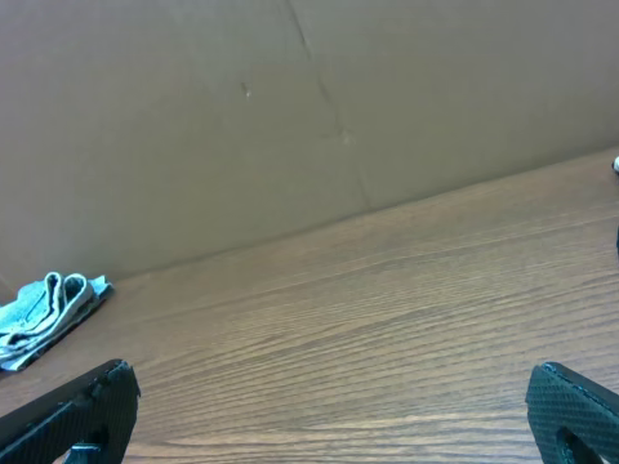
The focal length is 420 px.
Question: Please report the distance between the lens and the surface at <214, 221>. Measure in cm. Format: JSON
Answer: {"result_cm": 71.2}

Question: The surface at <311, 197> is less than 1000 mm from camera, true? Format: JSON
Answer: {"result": true}

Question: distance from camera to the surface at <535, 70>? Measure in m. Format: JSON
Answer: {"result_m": 0.502}

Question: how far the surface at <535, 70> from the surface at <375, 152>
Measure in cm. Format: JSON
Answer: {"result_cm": 22.6}

